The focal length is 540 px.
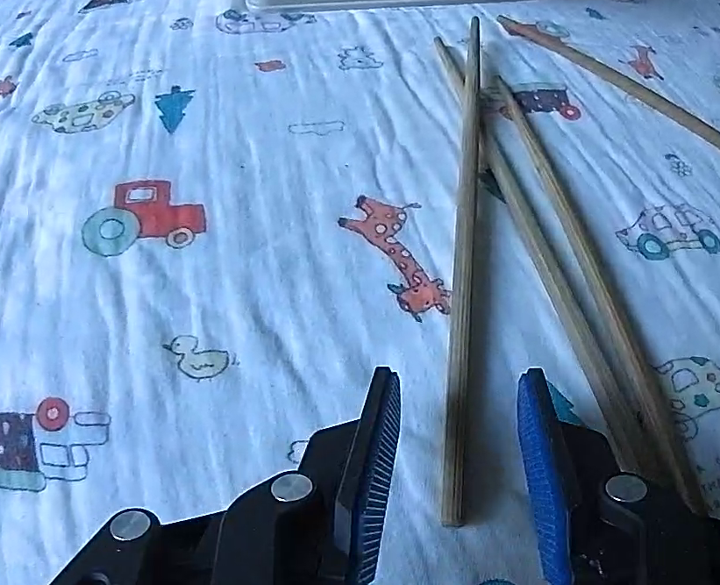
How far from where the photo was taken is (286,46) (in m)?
0.248

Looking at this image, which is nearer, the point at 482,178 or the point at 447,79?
the point at 482,178

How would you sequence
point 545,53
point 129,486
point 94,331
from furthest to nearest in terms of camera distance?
point 545,53, point 94,331, point 129,486

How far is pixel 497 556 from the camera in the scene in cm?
12.0

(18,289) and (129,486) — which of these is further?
(18,289)

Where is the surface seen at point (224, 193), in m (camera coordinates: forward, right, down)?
(0.186, -0.049, -0.034)

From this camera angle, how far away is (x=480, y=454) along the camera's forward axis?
136mm

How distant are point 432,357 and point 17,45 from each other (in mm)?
300

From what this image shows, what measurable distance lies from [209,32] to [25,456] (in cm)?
22.2

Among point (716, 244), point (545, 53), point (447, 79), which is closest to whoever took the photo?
point (716, 244)

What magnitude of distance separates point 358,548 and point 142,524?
0.105 feet

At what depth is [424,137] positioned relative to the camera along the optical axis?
209 mm

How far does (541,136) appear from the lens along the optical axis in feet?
0.703

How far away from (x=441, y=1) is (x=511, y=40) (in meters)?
0.058

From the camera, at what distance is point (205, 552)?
71 millimetres

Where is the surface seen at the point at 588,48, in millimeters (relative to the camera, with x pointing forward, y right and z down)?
(266, 127, -140)

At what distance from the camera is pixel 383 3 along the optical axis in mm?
284

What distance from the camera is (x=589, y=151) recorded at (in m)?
0.211

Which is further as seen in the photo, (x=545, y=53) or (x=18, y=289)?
(x=545, y=53)

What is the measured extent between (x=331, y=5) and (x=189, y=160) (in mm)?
148

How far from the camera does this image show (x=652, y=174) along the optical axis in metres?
0.206

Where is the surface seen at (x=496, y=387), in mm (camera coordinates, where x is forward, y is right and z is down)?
(148, 38, 27)

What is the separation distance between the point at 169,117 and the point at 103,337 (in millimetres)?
105
